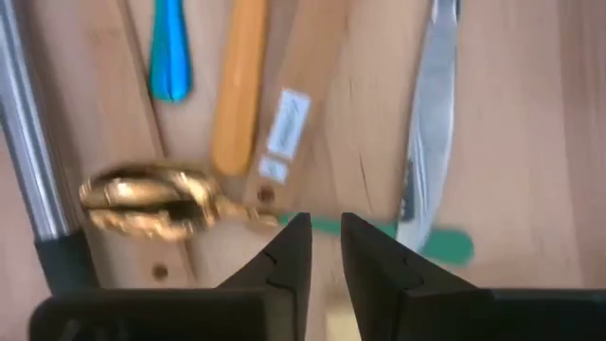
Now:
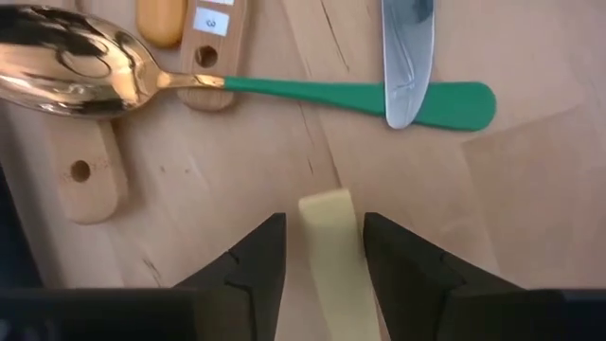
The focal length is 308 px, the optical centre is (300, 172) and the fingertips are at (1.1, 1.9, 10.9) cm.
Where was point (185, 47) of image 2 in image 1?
[249, 184]
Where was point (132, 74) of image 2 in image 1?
[203, 204]
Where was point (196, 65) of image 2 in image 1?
[256, 200]
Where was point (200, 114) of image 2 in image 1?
[256, 233]
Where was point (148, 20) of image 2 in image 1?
[222, 159]
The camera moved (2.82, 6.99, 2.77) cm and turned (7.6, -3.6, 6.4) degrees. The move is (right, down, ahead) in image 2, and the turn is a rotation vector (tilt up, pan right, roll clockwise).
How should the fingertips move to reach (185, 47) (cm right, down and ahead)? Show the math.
In image 1: (249, 184)
Lens distortion: small
Corrected for the turn = (249, 184) rotated by (-7.6, 3.6, -6.4) degrees = (272, 230)
Parallax in y = 230 - 47 = 183 px
Pixels from centre = 230 - 172 = 58 px
Depth = (focal length · move down - pixels from centre · move ahead) / parallax = (308 · 6.99 - 58 · 2.77) / 183 = (2152.92 - 160.66) / 183 = 1992.26 / 183 = 10.9 cm
Right of the camera = (x - centre x) · depth / focal length = (185 - 300) · 10.9 / 308 = -4.1 cm
Down from the camera = (y - centre y) · depth / focal length = (47 - 172) · 10.9 / 308 = -4.4 cm
From the fingertips = (right, down, depth) - fingertips = (-4.1, -4.4, 10.9) - (1.1, 1.9, 10.9) = (-5.2, -6.3, 0.0) cm
Would the fingertips close on that exact spot? no
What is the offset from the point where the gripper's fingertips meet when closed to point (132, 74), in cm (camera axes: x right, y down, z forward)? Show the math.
In image 1: (203, 204)
Lens distortion: small
Corrected for the turn = (203, 204) rotated by (-7.6, 3.6, -6.4) degrees = (228, 255)
Parallax in y = 255 - 74 = 181 px
Pixels from centre = 255 - 172 = 83 px
Depth = (focal length · move down - pixels from centre · move ahead) / parallax = (308 · 6.99 - 83 · 2.77) / 181 = (2152.92 - 229.91) / 181 = 1923.01 / 181 = 10.6 cm
Right of the camera = (x - centre x) · depth / focal length = (132 - 300) · 10.6 / 308 = -5.8 cm
Down from the camera = (y - centre y) · depth / focal length = (74 - 172) · 10.6 / 308 = -3.4 cm
From the fingertips = (right, down, depth) - fingertips = (-5.8, -3.4, 10.6) - (1.1, 1.9, 10.9) = (-6.9, -5.3, -0.3) cm
Would the fingertips close on that exact spot? no
